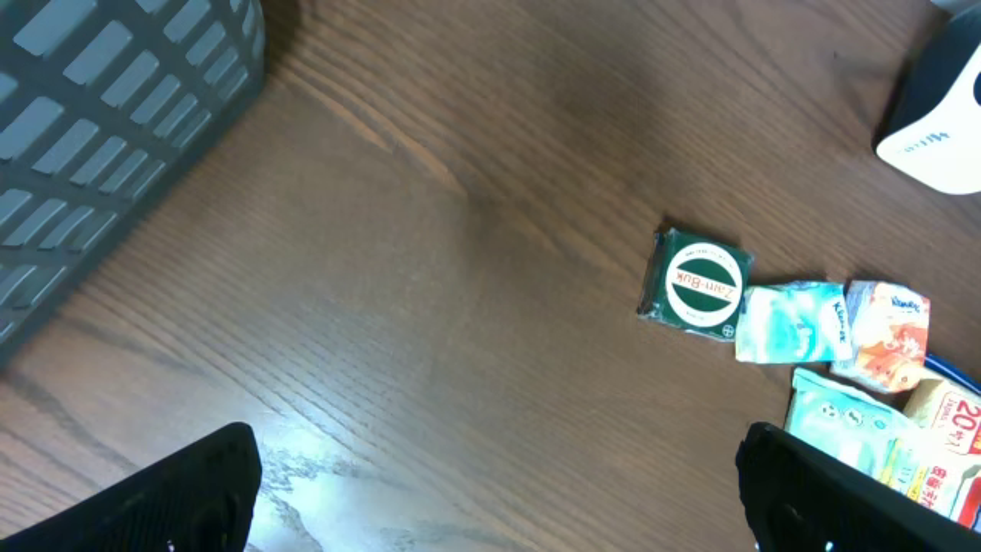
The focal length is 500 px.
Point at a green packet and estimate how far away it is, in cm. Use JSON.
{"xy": [696, 276], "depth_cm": 33.0}
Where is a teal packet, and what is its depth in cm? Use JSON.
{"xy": [839, 420], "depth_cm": 34.4}
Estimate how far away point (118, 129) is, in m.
0.220
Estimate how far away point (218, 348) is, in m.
0.307
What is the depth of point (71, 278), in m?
0.285
